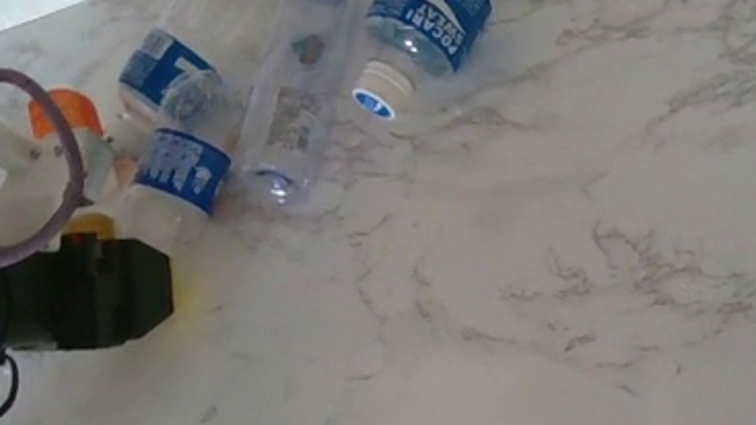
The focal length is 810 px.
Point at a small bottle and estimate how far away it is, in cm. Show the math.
Pixel: (291, 110)
Opposite edges: (260, 70), (338, 92)
Span in the image = √((338 − 260)² + (92 − 70)²) = 81 px
Actual span ≈ 5.0 cm
Depth = focal length × actual span / span in the image = 810 × 5.0 / 81 = 50.0 cm
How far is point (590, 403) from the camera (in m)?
0.37
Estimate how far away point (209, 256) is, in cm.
54.2
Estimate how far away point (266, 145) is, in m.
0.48
